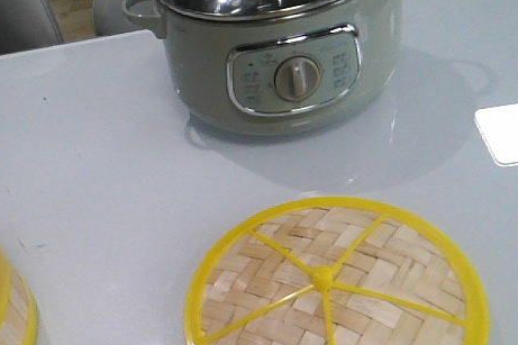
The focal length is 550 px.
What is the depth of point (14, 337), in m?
0.434
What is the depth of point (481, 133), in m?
0.530
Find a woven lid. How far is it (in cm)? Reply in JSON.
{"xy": [353, 274], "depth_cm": 40.6}
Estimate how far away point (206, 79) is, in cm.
53.2
